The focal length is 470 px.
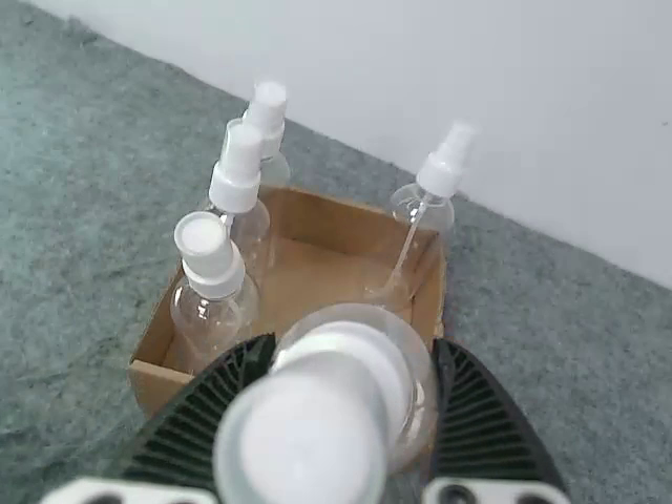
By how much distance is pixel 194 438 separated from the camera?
3.47 inches

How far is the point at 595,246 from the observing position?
0.457 metres

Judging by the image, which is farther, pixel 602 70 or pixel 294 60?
pixel 294 60

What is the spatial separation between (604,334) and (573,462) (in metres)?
0.126

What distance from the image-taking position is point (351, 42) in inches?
16.28

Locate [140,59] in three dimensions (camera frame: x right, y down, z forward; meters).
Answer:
(-0.214, -0.202, 0.496)

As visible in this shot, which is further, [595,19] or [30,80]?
[30,80]

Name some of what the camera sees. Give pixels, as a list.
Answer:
- bottle (336, 421)

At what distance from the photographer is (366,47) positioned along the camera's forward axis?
0.411 meters

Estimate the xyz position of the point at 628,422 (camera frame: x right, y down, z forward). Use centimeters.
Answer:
(21.1, 12.7, 35.5)

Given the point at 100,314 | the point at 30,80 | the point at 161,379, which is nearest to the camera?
the point at 161,379

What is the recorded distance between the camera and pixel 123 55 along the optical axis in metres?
0.495

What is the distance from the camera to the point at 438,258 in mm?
342

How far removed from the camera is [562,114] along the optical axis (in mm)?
387

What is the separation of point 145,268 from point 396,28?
27.3cm

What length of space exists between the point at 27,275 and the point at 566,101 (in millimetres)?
412

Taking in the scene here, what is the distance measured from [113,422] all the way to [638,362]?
39.4 centimetres

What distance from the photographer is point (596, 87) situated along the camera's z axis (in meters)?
0.362
